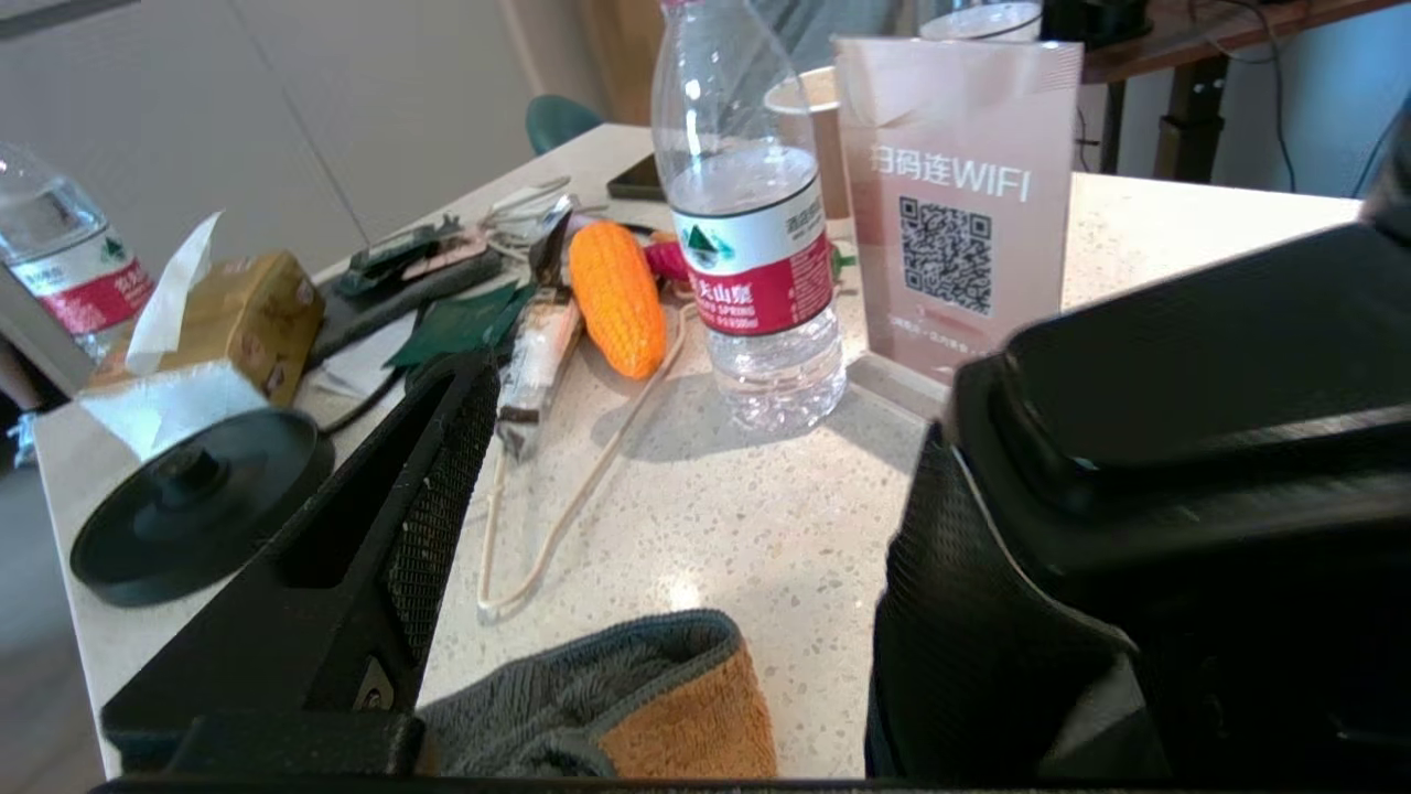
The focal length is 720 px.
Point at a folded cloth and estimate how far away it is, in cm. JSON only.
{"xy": [629, 717], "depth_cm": 20.8}
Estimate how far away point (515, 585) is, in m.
0.311
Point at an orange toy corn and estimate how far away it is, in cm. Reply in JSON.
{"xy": [618, 296], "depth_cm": 40.8}
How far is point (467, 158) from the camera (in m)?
1.790
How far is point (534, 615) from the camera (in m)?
0.295
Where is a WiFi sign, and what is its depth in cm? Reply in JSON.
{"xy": [956, 199], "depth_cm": 26.9}
